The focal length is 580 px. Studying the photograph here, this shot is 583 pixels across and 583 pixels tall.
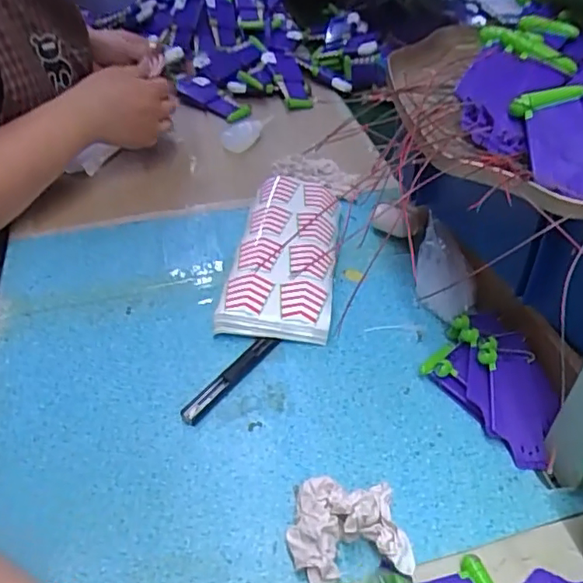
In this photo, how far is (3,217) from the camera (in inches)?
26.19

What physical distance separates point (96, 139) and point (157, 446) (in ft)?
1.266

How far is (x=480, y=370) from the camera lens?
44.3cm

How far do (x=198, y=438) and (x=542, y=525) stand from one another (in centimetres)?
24.8

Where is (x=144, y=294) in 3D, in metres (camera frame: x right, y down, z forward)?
(-0.137, 0.004, 0.546)

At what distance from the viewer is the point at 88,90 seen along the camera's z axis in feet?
2.105

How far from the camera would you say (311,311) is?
0.498m

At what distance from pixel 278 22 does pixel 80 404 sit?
0.754 metres

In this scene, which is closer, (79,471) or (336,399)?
(79,471)

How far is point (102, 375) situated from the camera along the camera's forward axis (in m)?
0.473

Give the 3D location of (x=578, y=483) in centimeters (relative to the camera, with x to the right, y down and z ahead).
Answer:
(19.6, 13.0, 38.3)

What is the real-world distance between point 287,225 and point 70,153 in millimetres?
269

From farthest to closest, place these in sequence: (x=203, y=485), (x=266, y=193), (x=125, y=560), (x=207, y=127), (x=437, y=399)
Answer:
(x=207, y=127), (x=266, y=193), (x=437, y=399), (x=203, y=485), (x=125, y=560)

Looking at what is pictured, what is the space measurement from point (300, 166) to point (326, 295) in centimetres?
20.8

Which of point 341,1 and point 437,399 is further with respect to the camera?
point 341,1

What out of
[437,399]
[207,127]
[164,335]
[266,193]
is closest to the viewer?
[437,399]

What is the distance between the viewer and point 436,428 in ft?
1.432

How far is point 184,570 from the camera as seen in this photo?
355 millimetres

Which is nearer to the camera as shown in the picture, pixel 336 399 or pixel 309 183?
pixel 336 399

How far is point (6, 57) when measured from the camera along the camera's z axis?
57.5 centimetres

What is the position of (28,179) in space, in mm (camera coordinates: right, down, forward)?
(-288, -122, 652)

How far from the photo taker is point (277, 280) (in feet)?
1.708

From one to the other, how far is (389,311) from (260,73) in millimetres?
482
